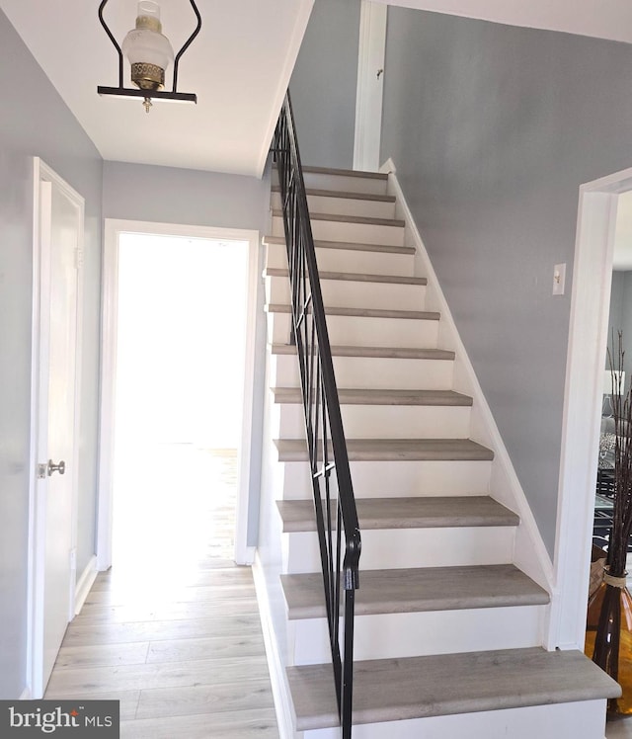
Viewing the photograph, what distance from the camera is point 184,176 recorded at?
10.8 feet

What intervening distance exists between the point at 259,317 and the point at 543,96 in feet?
6.47

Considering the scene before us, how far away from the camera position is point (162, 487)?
5.23 metres

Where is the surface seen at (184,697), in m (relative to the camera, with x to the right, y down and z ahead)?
(-0.56, 1.40, 2.31)

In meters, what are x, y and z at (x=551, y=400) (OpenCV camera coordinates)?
(0.92, 0.12, 2.11)

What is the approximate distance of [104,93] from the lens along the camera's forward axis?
5.24 ft

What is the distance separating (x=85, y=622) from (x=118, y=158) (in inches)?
101

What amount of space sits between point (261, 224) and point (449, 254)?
1189 millimetres

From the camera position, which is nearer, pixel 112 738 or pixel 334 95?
pixel 112 738

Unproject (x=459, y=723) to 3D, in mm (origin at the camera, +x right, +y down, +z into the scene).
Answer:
(483, 1191, 1817)

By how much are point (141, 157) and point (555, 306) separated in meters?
2.36

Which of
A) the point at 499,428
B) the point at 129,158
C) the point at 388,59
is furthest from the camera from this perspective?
the point at 388,59

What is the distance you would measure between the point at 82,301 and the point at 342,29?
3653mm

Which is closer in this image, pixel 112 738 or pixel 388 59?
pixel 112 738

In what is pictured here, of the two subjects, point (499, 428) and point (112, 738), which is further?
point (499, 428)

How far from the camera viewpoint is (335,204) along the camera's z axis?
3.76 metres

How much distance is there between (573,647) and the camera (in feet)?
6.93

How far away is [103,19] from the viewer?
1.55m

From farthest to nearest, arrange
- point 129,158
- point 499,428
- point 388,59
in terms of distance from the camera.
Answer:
point 388,59
point 129,158
point 499,428

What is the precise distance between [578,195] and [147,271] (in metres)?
5.70

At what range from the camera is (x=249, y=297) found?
3426mm

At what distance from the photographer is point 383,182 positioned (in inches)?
161

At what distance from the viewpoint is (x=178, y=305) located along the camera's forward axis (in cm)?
689
